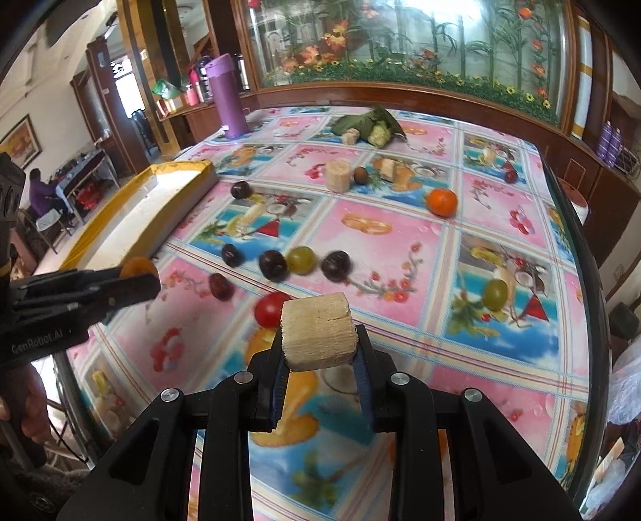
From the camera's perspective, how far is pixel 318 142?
410 millimetres

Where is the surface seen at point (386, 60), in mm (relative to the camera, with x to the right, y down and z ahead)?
(343, -1046, 879)

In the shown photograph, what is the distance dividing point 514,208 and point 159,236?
0.47 meters

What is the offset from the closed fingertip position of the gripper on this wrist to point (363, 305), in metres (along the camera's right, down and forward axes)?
(0.034, -0.006, 0.063)

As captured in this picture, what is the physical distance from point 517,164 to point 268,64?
1496 millimetres

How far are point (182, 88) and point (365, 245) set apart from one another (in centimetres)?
220.9

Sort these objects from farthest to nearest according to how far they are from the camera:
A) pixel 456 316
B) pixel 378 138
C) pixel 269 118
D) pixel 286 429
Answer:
pixel 269 118
pixel 378 138
pixel 456 316
pixel 286 429

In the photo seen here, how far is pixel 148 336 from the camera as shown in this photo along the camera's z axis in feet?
0.63

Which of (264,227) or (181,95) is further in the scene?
(181,95)

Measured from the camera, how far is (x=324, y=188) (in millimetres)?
302

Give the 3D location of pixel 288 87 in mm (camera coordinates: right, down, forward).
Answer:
(-171, -1030, 1129)

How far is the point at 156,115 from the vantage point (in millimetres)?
1574

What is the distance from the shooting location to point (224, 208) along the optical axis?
309 millimetres

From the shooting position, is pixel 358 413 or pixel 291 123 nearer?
pixel 358 413

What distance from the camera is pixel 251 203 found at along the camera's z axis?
0.31 meters

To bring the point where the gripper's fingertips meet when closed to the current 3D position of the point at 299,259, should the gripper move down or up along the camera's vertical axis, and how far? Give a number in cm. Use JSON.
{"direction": "up", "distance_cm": 4.3}

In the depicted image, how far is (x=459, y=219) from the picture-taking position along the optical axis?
0.790 feet

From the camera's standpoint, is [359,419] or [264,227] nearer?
[359,419]

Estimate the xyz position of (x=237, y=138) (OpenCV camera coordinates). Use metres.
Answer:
(-0.194, -0.310, 0.512)

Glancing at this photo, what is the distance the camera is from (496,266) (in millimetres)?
195

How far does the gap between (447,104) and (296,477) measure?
4.311ft

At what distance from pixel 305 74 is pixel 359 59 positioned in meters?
0.32

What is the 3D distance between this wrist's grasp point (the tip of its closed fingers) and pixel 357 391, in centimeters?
5.6

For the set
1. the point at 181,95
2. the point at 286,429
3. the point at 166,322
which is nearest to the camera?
the point at 286,429

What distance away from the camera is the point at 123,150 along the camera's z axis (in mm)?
2465

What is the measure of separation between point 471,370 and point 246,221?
273 millimetres

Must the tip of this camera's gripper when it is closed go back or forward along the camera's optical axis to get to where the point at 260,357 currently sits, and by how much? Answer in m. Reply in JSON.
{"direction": "back", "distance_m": 0.038}
